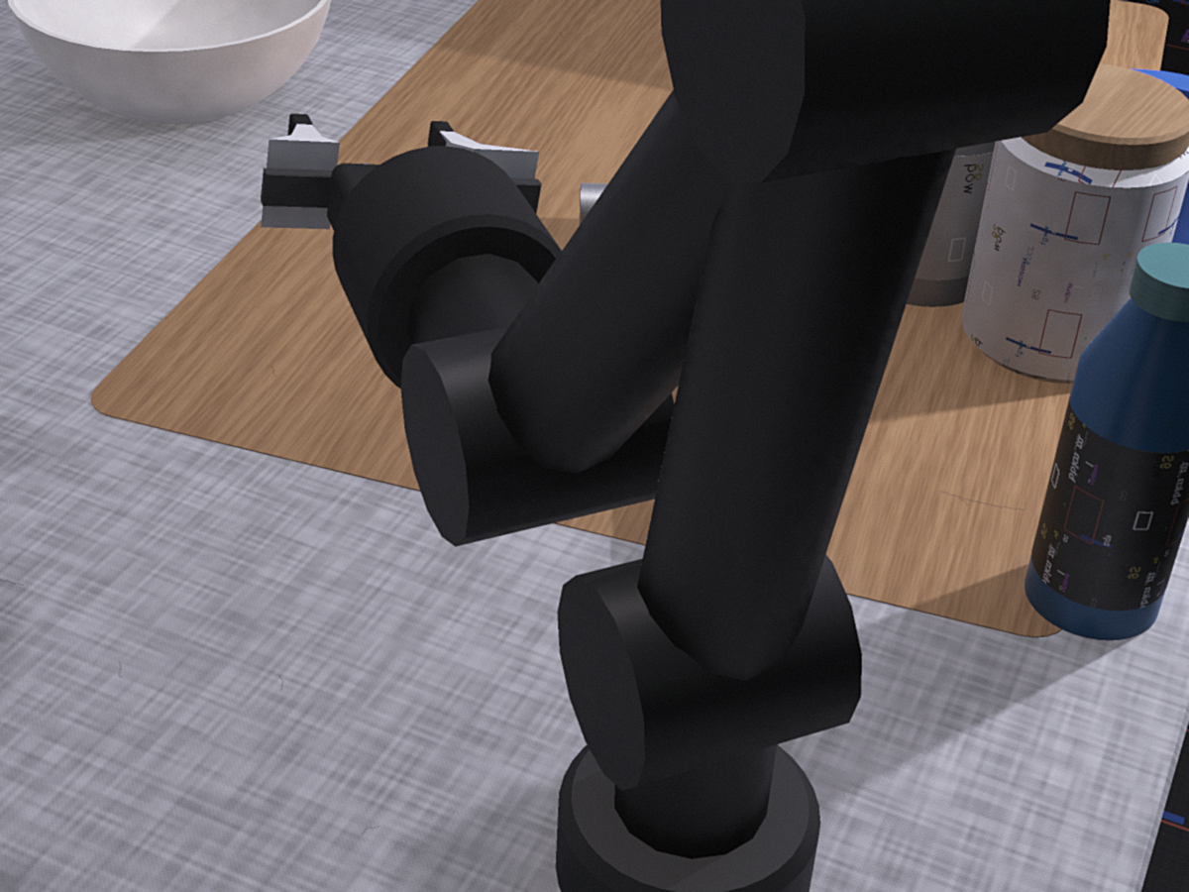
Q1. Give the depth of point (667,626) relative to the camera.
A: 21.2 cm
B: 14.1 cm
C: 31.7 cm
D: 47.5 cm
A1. D: 47.5 cm

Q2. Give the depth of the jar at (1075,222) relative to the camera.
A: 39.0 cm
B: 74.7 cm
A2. B: 74.7 cm

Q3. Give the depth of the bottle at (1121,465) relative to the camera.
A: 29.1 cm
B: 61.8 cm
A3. B: 61.8 cm

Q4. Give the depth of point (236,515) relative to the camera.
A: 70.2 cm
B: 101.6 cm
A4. A: 70.2 cm

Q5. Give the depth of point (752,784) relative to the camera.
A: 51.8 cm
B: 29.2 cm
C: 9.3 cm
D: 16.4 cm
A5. A: 51.8 cm

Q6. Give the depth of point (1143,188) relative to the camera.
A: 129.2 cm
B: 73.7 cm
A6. B: 73.7 cm

